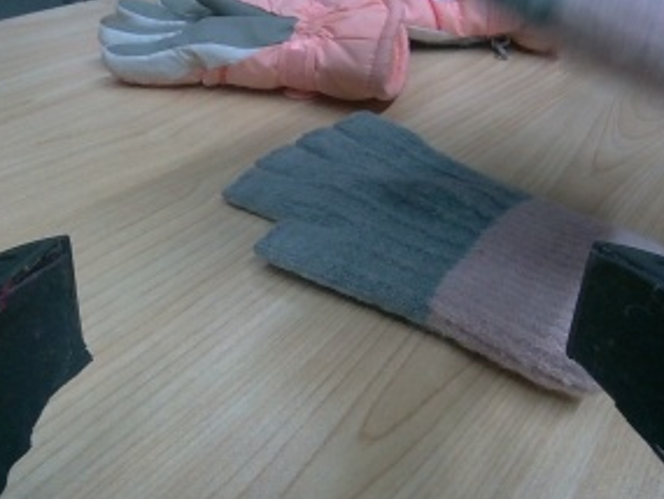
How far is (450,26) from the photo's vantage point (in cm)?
36.4

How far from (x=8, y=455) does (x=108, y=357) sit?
0.297 ft

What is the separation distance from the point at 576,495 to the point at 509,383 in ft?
0.109

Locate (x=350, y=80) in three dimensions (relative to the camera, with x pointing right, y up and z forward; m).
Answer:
(0.010, 0.093, 0.280)

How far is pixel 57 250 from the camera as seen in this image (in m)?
0.078

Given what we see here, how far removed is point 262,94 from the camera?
31.0 cm

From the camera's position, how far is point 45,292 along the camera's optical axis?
0.074 meters

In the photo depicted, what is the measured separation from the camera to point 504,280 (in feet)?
0.554

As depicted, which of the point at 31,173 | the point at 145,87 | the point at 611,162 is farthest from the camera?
the point at 145,87

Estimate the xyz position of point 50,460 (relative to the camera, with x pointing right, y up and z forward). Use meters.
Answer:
(-0.074, -0.055, 0.126)

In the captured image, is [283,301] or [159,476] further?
[283,301]

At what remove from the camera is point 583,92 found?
1.091ft

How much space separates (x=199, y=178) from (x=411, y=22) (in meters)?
0.210

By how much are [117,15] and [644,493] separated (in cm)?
39.5

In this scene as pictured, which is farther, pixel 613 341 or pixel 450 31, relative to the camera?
pixel 450 31

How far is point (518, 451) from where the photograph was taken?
14.0 centimetres

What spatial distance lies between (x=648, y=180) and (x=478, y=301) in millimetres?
146

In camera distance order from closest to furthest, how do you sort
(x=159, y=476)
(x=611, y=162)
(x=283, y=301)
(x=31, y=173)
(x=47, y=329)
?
1. (x=47, y=329)
2. (x=159, y=476)
3. (x=283, y=301)
4. (x=31, y=173)
5. (x=611, y=162)

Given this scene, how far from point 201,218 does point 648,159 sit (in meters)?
0.222

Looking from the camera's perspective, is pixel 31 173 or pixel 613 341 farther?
pixel 31 173

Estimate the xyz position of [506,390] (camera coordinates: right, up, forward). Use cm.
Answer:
(5.0, -4.1, 15.5)

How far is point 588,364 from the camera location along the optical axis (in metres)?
0.093

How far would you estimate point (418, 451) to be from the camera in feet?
0.450
